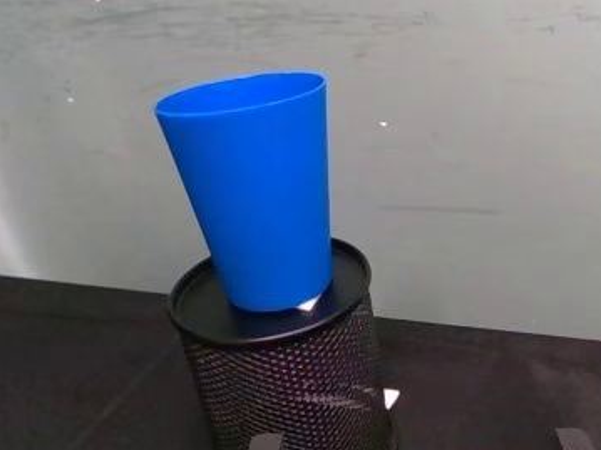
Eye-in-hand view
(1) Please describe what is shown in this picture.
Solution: A blue plastic cup rests on top of a dark mesh container, which stands on a dark surface in front of a pale grey panel.
(2) Report the point-to-point distance between the point at (256,191) and the point at (573,236). Answer in inches. No need to be exact. Just the number.
Solution: 19
(3) Which is closer to where the photo was taken from, the point at (256,191) or the point at (69,218)?
Solution: point at (256,191)
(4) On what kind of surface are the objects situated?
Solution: A dark, flat surface
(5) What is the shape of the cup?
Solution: The cup is a tapered cylinder that is wider at its rim than at its base.
(6) How far away from the viewer does the point at (317,449) sit in inches? No need to be exact. Just the number.
Solution: 10
(7) depth check: the point at (123,430) vs the point at (573,236), which is farther
Solution: point at (573,236)
